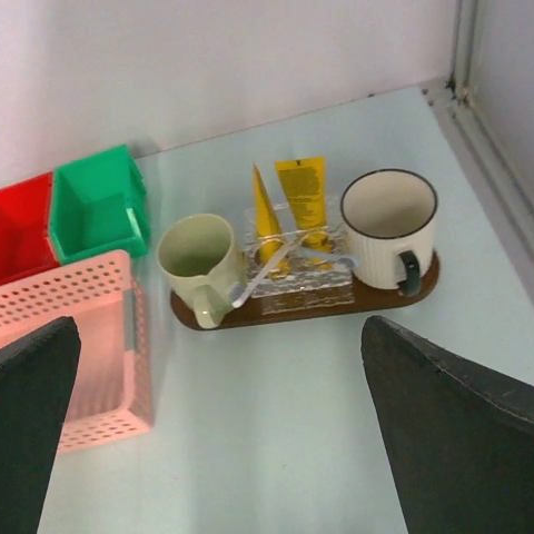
Okay, and how long is the pale green mug? A rough figure will do. approximately 0.11 m
Set the gripper width for the pale green mug: how wide is it? A rough figure will do. approximately 0.08 m
If I'm looking through this camera, how far away is the pale green mug? A rough figure will do. approximately 0.55 m
